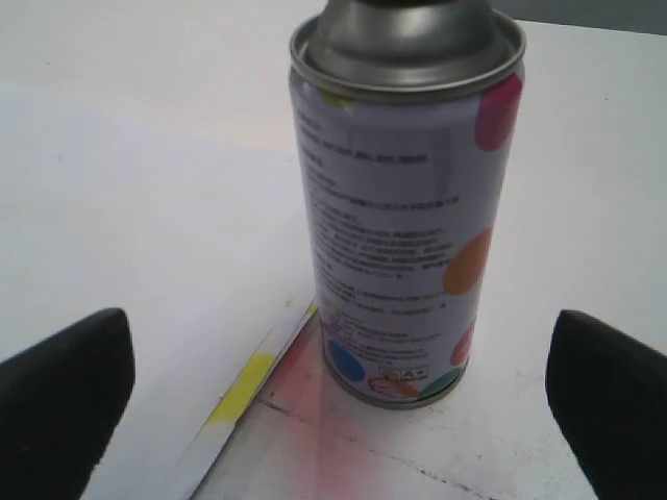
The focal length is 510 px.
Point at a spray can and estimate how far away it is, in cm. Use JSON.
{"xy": [401, 199], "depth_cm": 12.5}
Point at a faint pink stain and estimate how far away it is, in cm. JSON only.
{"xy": [344, 439], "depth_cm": 18.7}
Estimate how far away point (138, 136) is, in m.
0.345
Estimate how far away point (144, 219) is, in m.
0.280
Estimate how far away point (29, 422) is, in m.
0.085
